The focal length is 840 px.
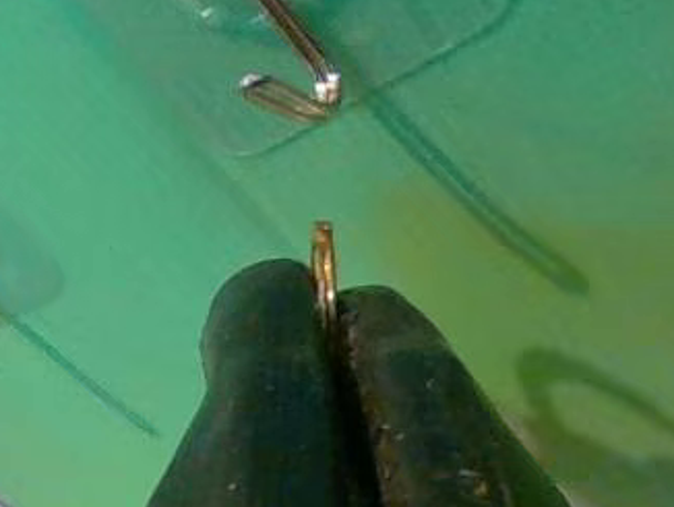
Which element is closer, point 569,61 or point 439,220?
point 569,61

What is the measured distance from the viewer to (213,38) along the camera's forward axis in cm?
11.6

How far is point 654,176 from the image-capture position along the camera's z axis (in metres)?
0.113

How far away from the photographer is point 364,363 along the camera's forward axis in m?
0.081

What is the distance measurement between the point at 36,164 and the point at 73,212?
0.011 meters

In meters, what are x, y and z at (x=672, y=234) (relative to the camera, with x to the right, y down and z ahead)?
(0.045, -0.002, 0.119)

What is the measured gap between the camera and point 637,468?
0.153m

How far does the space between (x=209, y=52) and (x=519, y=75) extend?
0.139 ft

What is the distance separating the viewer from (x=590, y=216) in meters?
0.120

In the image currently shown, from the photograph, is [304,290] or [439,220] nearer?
[304,290]

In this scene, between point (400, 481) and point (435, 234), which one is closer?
point (400, 481)

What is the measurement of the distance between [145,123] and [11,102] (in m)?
0.025

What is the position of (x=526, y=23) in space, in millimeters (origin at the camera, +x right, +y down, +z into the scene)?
(23, -28, 104)

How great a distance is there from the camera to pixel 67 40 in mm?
124

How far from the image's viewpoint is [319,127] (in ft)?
0.398

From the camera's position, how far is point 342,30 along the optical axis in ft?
0.361

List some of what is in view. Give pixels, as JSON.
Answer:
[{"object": "thin metal ring", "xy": [321, 251]}]
